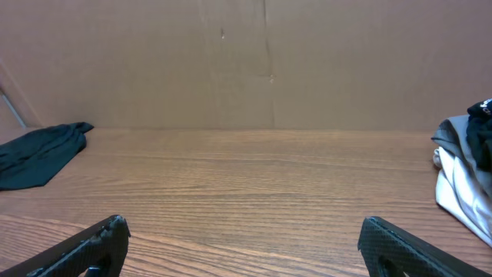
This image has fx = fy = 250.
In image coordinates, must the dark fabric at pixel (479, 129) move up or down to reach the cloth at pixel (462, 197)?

down

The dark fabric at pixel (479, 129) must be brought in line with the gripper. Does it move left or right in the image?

left

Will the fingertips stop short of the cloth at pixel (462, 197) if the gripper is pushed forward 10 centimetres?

yes

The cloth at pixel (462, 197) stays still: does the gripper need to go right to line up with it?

yes

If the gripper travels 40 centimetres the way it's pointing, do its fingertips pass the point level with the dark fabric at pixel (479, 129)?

yes

